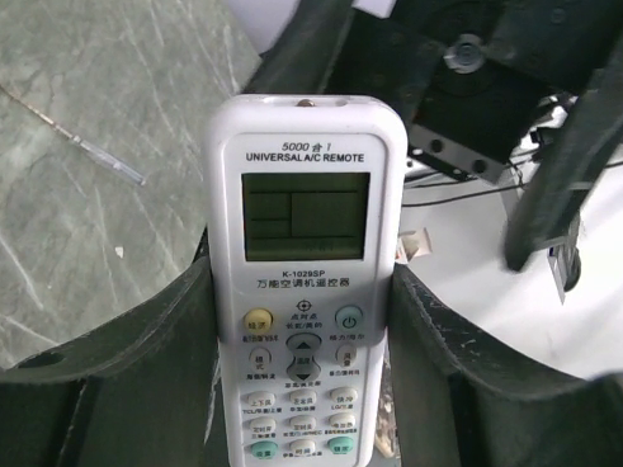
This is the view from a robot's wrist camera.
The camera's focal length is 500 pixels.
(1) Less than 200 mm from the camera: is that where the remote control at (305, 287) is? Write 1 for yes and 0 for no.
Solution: 1
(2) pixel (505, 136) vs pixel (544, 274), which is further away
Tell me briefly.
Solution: Pixel (544, 274) is further away.
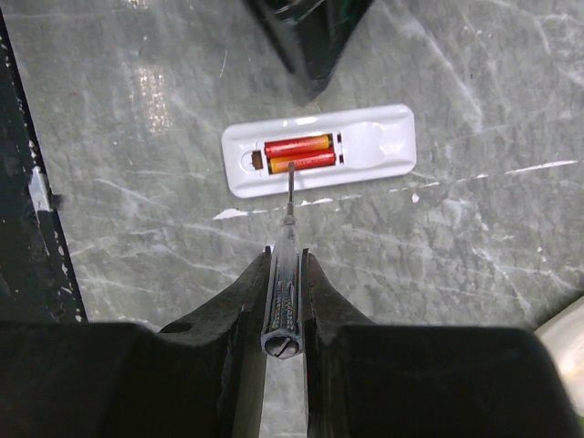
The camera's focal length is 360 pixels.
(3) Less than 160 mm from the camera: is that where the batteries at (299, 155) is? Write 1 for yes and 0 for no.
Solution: 0
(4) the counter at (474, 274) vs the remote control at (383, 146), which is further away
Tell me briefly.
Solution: The counter is further away.
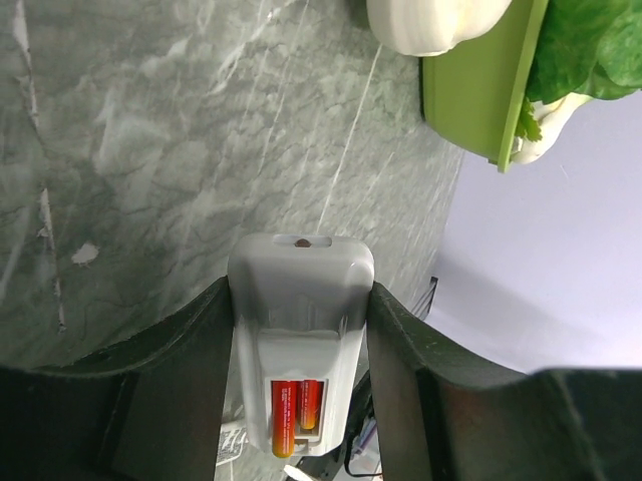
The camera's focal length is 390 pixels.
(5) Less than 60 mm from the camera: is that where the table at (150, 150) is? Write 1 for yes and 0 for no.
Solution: 0
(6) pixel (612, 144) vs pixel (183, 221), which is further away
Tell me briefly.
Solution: Pixel (612, 144) is further away.
